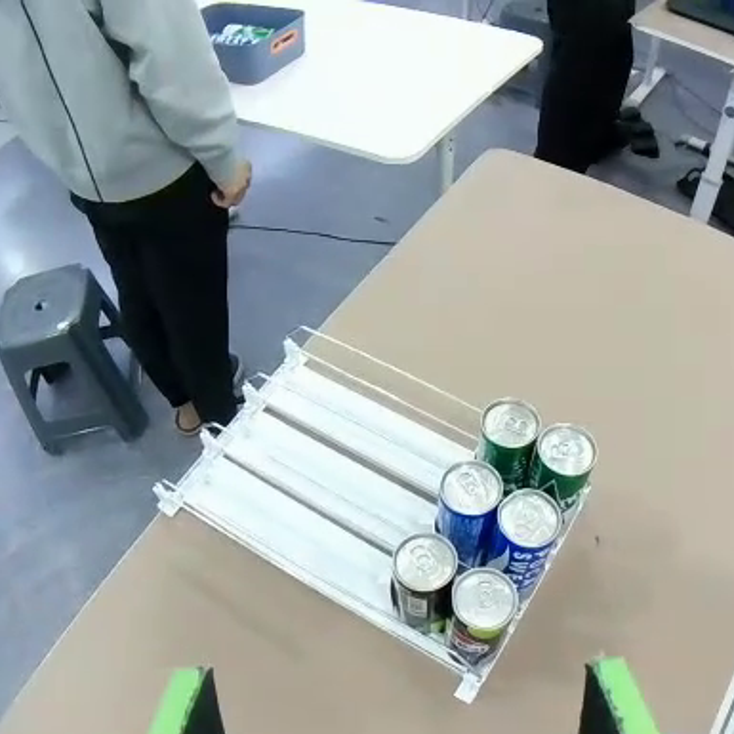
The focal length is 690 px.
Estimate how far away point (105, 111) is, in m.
0.858
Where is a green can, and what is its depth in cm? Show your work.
Location: (508, 420)
Edges: (481, 440), (532, 450)
Size in pixels = sqrt((532 - 481)^2 + (450 - 440)^2) = 52 px
True size: about 4.4 cm
Distance = focal length * true size / size in pixels = 690 * 4.4 / 52 = 58.4 cm
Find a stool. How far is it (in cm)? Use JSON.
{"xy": [50, 328], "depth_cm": 149.4}
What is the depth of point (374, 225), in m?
2.267
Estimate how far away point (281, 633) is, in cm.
63.5
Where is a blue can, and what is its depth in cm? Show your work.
Location: (469, 490)
Edges: (439, 506), (495, 519)
Size in pixels = sqrt((495 - 439)^2 + (519 - 506)^2) = 57 px
True size: about 4.7 cm
Distance = focal length * true size / size in pixels = 690 * 4.7 / 57 = 56.9 cm
